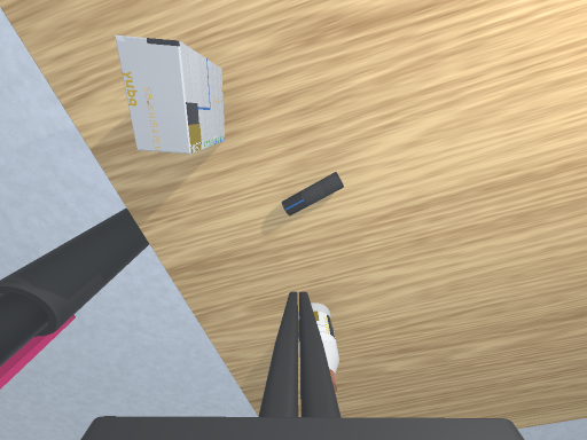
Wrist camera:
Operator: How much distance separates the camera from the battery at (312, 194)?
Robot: Around 240 mm
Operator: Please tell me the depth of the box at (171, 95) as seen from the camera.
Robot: Around 140 mm
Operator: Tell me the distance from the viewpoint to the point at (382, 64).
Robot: Around 210 mm
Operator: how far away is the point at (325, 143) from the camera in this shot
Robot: Around 237 mm
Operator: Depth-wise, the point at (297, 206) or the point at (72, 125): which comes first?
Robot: The point at (297, 206)
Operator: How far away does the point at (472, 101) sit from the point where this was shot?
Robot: Around 223 mm
